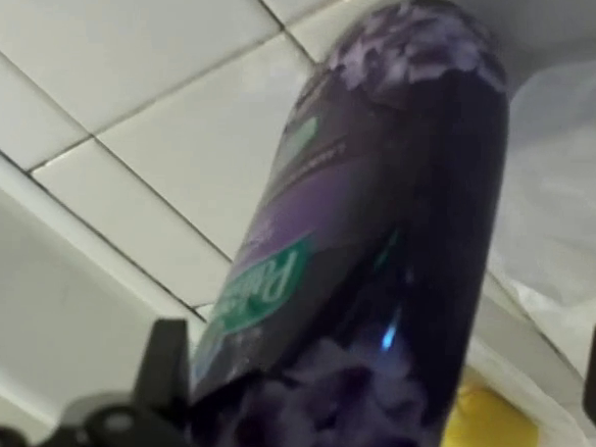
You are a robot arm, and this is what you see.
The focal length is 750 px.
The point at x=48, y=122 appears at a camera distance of 31.1 centimeters.
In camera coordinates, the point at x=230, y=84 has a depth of 26.3 centimeters.
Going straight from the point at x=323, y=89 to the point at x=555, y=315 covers 14.7 centimeters.
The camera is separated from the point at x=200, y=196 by 32.0 centimeters.
